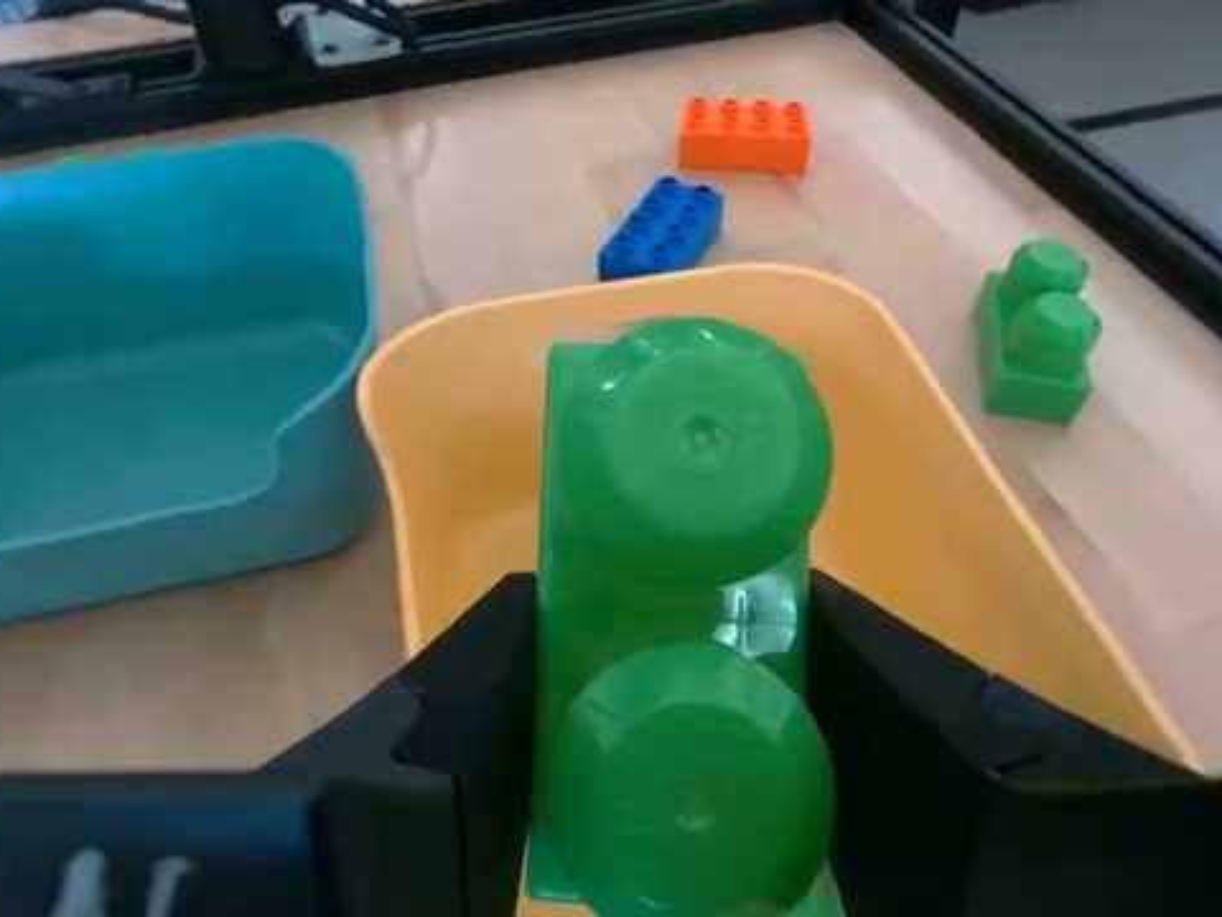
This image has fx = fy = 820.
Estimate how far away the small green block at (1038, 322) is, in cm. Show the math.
True size ≈ 6.4 cm
Edges: (1038, 243), (1038, 419)
Apparent size = 419 - 243 = 176 px
Depth = focal length * true size / apparent size = 820 * 6.4 / 176 = 29.8 cm
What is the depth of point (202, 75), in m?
0.444
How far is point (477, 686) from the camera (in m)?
0.071
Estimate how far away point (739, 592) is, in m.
0.080
